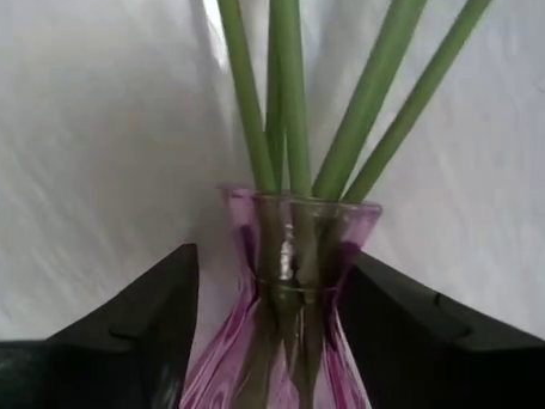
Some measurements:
**Distance from the jaw tips to the stem at x=408, y=6 along the approach axis? Give it in centimeters.**
1.4

**Please report the distance between the fingertips and the vase. Give it in centimeters.**
2.6

**how far left or right do the fingers have to go to be in line with the stem at x=408, y=6
Give it in centimeters. Count right as positive.**
3.6

